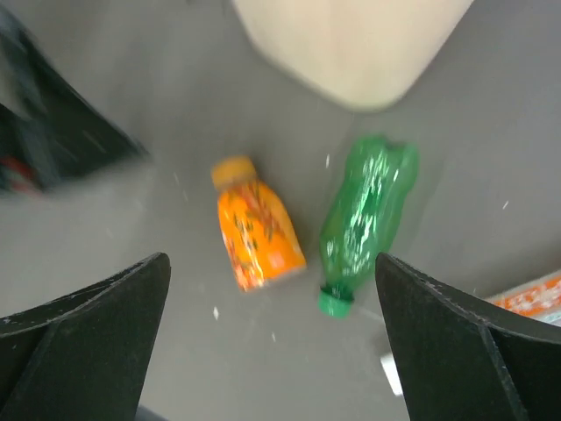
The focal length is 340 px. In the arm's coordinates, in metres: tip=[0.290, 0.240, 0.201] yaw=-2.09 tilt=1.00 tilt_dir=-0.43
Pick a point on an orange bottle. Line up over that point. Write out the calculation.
Orange bottle: at (259, 230)
Where the gripper would land: (295, 258)
Error right in the image: about -0.029 m
Error up in the image: about 0.023 m
Image right, in the arm's axes = (cos(yaw), sin(yaw)) = (cos(-2.09), sin(-2.09)) = (-0.496, -0.868)
Image up, in the arm's axes = (-sin(yaw), cos(yaw)) = (0.868, -0.496)
Move = error right * image right + error up * image up = -0.029 * (-0.496, -0.868) + 0.023 * (0.868, -0.496) = (0.034, 0.014) m
Target = tip + move = (0.290, 0.240) + (0.034, 0.014) = (0.324, 0.254) m
Distance to move = sqrt(0.034^2 + 0.014^2) = 0.037 m
Already lined up (within 0.02 m)? 0.037 >= 0.02, so no
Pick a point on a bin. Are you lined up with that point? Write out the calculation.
Bin: at (351, 44)
Where the gripper would land: (295, 258)
Error right in the image: about 0.041 m
Error up in the image: about 0.136 m
Image right, in the arm's axes = (cos(yaw), sin(yaw)) = (cos(-2.09), sin(-2.09)) = (-0.496, -0.868)
Image up, in the arm's axes = (-sin(yaw), cos(yaw)) = (0.868, -0.496)
Move = error right * image right + error up * image up = 0.041 * (-0.496, -0.868) + 0.136 * (0.868, -0.496) = (0.098, -0.103) m
Target = tip + move = (0.290, 0.240) + (0.098, -0.103) = (0.388, 0.137) m
Distance to move = sqrt(0.098^2 + (-0.103)^2) = 0.142 m
Lined up (within 0.02 m)? 0.142 >= 0.02, so no
